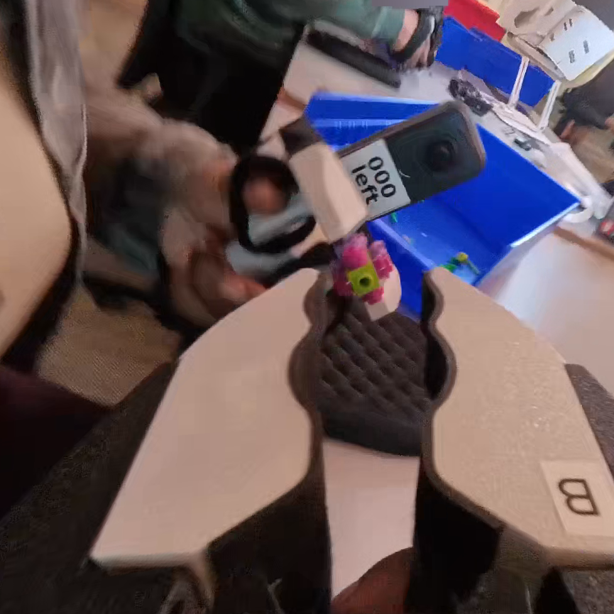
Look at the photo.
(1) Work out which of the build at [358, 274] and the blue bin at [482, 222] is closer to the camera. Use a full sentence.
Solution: When the build at [358, 274] and the blue bin at [482, 222] are compared by distance to the camera, the closer is the build.
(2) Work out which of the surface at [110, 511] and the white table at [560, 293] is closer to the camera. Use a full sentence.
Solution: When the surface at [110, 511] and the white table at [560, 293] are compared by distance to the camera, the closer is the surface at [110, 511].
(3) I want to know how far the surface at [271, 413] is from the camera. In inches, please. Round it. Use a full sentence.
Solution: The surface at [271, 413] lies at roughly 3 inches from the camera.
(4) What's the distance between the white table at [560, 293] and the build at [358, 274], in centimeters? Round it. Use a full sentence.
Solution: A straight line from the white table at [560, 293] to the build at [358, 274] would be 54 centimeters long.
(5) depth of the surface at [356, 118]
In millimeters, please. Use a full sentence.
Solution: The z-distance from the camera to the surface at [356, 118] is 544 millimeters.
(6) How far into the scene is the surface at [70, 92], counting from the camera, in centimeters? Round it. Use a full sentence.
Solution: The range from the camera to the surface at [70, 92] is 24 centimeters.
